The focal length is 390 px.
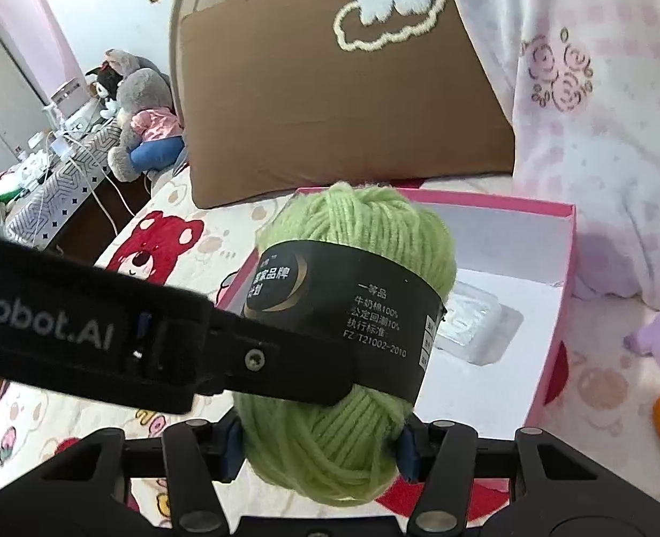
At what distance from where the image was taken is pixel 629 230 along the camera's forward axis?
264mm

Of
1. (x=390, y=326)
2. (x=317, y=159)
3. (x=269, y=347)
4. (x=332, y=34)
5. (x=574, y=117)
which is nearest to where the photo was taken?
(x=269, y=347)

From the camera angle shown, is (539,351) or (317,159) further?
(317,159)

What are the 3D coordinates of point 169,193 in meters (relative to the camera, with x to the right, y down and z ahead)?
(-0.354, -0.174, 0.829)

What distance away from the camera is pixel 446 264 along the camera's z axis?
0.137 metres

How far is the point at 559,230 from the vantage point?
0.955 feet

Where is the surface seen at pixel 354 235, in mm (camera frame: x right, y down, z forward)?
(8, -11, 125)

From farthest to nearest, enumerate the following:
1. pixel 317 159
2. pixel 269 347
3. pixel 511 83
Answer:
pixel 317 159 > pixel 511 83 > pixel 269 347

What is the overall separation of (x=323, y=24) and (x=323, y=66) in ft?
0.192

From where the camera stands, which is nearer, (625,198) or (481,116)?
(625,198)

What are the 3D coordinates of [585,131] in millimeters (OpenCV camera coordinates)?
(222, -127, 283)

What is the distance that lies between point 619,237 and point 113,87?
1.464 meters

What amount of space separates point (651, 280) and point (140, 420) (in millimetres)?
594

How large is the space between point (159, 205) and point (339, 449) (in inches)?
32.49

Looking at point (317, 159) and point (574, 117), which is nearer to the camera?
point (574, 117)

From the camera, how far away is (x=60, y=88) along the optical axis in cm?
115.0

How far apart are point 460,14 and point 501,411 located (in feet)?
1.213

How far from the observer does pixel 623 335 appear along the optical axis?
0.937ft

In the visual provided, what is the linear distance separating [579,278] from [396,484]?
0.817ft

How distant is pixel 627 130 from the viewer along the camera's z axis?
9.78 inches

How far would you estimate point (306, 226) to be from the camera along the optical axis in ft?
0.427

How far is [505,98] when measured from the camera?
35.0cm

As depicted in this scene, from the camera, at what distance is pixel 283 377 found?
8.9 centimetres
